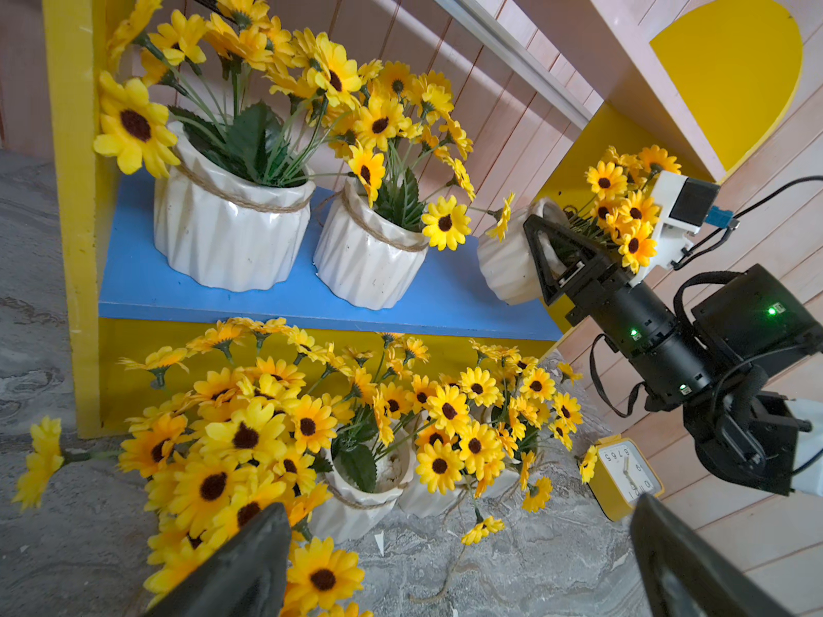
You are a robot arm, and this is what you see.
Input: If the white ribbed sunflower pot at (230, 225) gets towed away from the middle of the image, which side goes last, right or left?
A) left
B) right
Output: B
Input: Suppose a fan blew on the white ribbed sunflower pot at (230, 225) from the side that faces the centre of the picture. Which way would it get pushed, left or right?
A) right
B) left
Output: B
